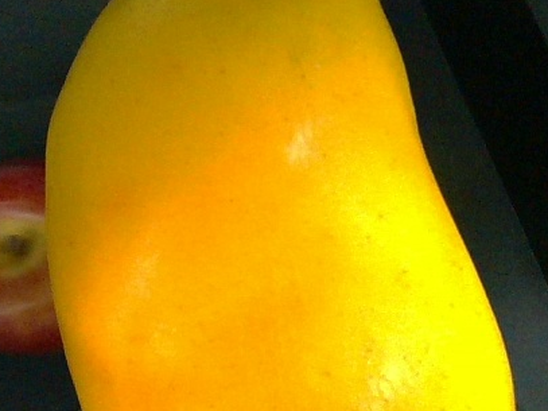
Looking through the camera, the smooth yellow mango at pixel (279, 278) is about 0.062 m away.
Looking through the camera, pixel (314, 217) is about 0.064 m away.
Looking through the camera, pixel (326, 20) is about 0.070 m away.
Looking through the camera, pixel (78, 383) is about 0.068 m away.
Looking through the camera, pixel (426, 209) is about 0.069 m away.
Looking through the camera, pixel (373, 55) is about 0.072 m away.
